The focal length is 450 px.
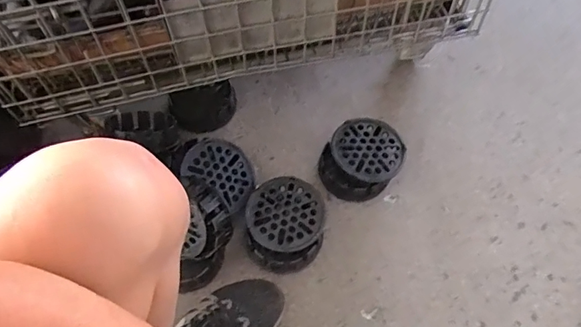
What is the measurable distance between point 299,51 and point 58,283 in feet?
2.027

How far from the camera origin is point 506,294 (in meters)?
0.734

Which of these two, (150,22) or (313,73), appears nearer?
(150,22)

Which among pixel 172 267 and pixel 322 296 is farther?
pixel 322 296

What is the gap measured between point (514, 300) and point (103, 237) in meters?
0.686

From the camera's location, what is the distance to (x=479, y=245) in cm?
77.2

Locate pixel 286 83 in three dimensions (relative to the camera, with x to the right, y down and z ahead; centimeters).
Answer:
(-0.9, -16.8, 93.1)

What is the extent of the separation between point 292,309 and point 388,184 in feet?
0.935

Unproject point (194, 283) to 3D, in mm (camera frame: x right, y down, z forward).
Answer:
(-157, 196, 726)

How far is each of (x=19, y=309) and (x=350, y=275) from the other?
1.956ft

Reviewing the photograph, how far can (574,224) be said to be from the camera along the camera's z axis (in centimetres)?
78.6

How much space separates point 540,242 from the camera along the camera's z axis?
76.8 cm

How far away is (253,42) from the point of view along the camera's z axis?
2.243 ft

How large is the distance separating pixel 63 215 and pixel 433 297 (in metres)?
0.629

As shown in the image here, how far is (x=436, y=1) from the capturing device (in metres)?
0.736

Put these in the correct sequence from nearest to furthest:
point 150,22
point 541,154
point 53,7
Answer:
point 53,7 → point 150,22 → point 541,154

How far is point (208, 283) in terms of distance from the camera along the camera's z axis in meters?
0.744

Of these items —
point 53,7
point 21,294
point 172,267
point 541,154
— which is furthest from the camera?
point 541,154

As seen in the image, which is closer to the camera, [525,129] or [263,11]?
[263,11]

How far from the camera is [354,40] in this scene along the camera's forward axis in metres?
0.783

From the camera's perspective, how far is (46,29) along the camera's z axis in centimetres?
58.1

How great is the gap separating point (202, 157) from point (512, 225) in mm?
554

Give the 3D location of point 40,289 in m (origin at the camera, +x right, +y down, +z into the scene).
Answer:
(-0.129, 0.066, 0.231)
